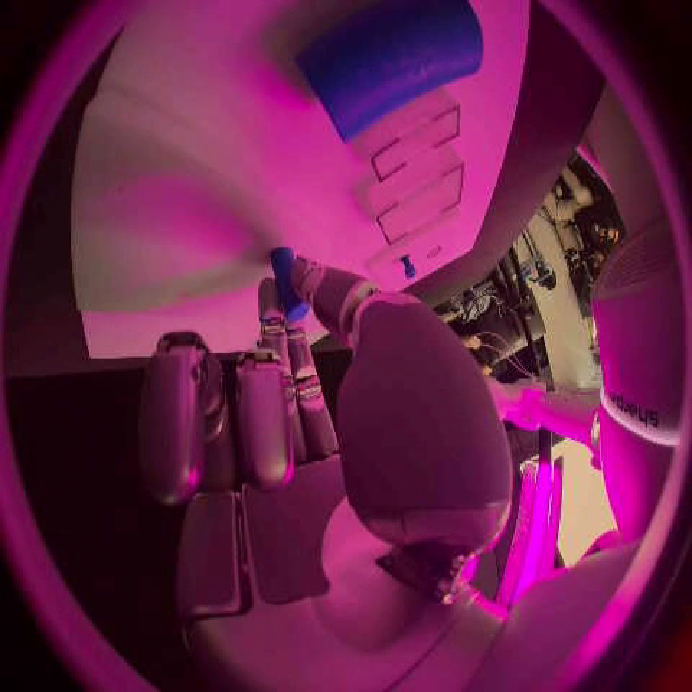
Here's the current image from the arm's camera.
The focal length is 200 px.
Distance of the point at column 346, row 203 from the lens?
122 mm
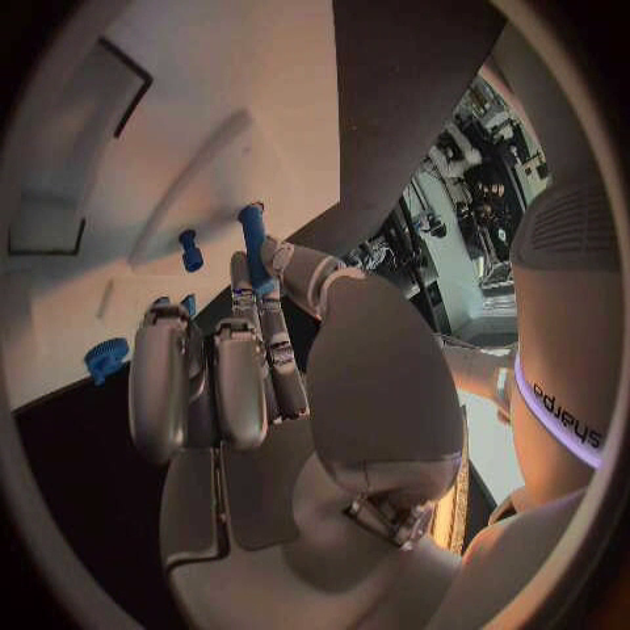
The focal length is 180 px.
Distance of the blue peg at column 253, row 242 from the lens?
116 mm
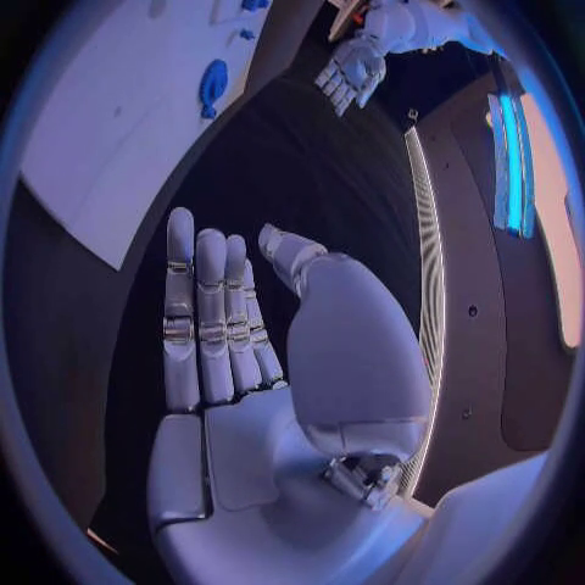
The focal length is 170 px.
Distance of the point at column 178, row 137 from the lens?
170 mm
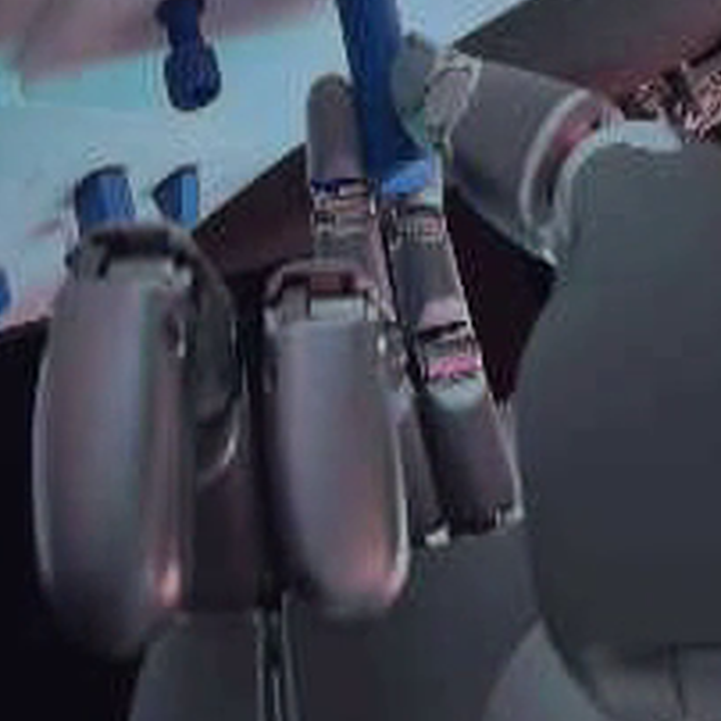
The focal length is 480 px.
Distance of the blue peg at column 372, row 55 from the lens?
115 mm
